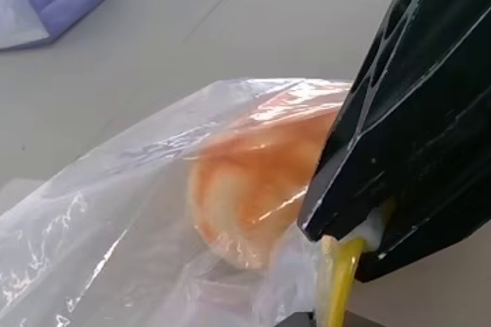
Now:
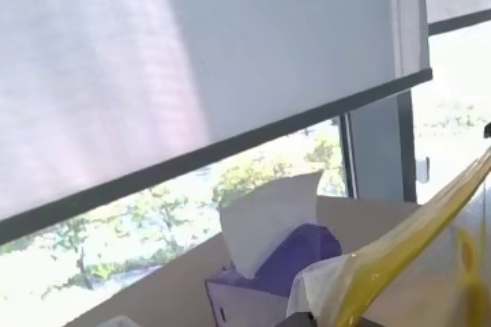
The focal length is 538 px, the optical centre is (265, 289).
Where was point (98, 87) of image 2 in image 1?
out of view
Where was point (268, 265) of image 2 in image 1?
out of view
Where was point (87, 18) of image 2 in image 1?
out of view
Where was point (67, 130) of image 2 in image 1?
out of view
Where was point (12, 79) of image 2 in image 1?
out of view
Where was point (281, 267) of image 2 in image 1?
out of view
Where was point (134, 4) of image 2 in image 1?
out of view
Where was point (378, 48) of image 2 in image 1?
out of view
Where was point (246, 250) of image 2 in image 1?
out of view
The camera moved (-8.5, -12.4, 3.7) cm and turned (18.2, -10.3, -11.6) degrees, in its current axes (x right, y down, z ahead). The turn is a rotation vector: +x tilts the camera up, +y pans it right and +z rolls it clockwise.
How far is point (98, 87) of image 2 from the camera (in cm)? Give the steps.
Same point in image 1: out of view, so can't triangulate
Estimated depth ≈ 73.1 cm
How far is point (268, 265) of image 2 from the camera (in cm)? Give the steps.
Same point in image 1: out of view, so can't triangulate
Estimated depth ≈ 43.6 cm
